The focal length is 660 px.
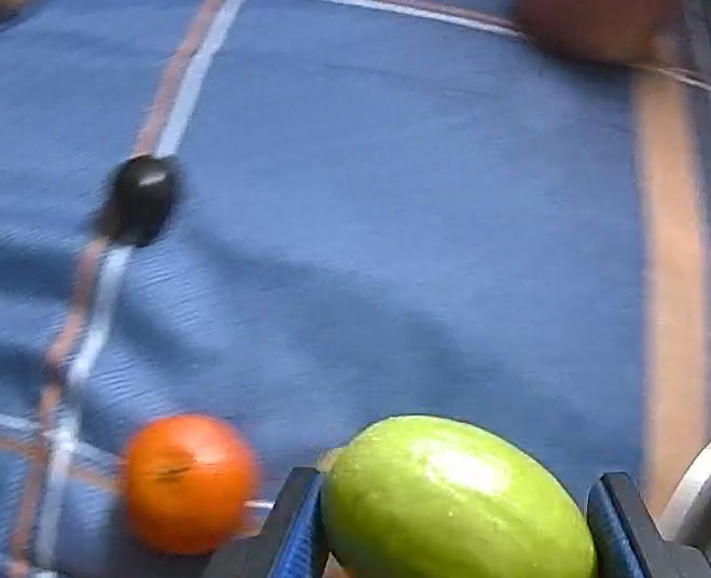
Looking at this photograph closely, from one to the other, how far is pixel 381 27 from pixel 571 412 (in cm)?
18.8

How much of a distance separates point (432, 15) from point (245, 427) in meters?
0.208

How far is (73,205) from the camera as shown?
237 mm

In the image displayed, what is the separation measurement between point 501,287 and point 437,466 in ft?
0.450

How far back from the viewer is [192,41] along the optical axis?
10.88 inches

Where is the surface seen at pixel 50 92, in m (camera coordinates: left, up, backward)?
(0.137, 0.086, -0.262)

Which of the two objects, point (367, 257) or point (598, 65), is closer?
point (367, 257)

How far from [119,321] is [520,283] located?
0.464 feet

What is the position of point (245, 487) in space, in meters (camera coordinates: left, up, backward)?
(0.032, -0.055, -0.178)

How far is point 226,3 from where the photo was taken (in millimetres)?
288

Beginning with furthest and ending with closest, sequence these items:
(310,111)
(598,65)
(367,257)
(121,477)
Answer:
1. (598,65)
2. (310,111)
3. (367,257)
4. (121,477)

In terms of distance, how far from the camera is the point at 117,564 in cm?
18.1

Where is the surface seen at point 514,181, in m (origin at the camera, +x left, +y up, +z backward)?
(-0.061, 0.042, -0.249)

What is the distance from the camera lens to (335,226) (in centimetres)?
23.7

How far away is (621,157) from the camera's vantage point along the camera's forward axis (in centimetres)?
25.9

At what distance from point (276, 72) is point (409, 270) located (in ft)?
0.356

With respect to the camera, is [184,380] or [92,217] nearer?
[184,380]

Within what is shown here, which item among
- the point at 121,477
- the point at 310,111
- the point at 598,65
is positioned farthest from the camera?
the point at 598,65

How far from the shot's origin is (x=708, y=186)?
0.839 feet

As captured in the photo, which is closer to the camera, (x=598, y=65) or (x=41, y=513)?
(x=41, y=513)

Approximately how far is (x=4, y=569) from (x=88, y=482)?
4.3cm

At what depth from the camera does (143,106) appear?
260 mm

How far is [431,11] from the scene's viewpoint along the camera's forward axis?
0.296 m
